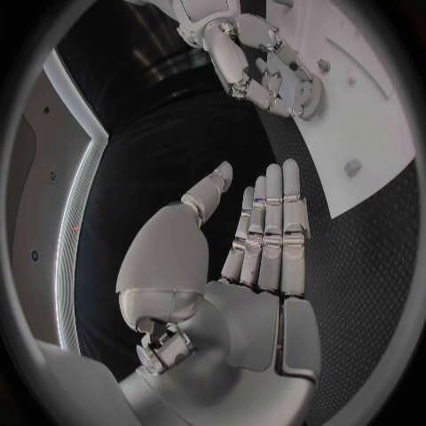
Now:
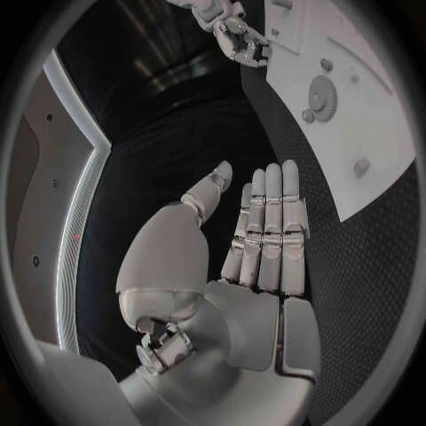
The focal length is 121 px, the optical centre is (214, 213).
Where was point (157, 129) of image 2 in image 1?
[155, 119]
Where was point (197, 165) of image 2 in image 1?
[195, 157]
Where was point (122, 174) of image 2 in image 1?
[119, 165]
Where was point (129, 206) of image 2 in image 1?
[127, 197]
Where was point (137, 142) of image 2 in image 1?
[135, 132]
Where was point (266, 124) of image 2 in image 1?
[264, 119]
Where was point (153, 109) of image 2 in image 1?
[151, 99]
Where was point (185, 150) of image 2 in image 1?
[183, 141]
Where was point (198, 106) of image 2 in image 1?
[197, 97]
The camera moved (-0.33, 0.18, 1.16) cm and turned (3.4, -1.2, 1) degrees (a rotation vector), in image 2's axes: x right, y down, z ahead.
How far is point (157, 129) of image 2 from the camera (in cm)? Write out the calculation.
In image 1: (155, 119)
Lens distortion: too large to triangulate
Depth by eye ≈ 115.5 cm
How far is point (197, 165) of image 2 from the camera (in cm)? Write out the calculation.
In image 1: (195, 157)
Lens distortion: too large to triangulate
Depth by eye ≈ 80.0 cm
